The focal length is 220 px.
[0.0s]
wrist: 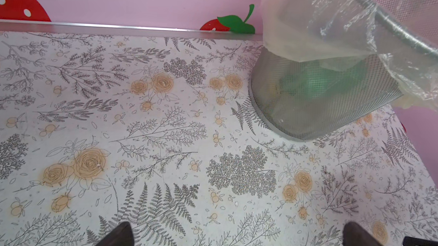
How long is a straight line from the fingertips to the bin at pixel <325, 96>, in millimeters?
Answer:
around 272 millimetres
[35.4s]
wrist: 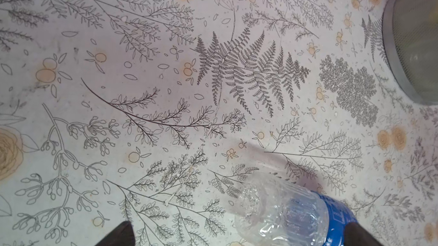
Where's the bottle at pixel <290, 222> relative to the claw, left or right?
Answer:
right
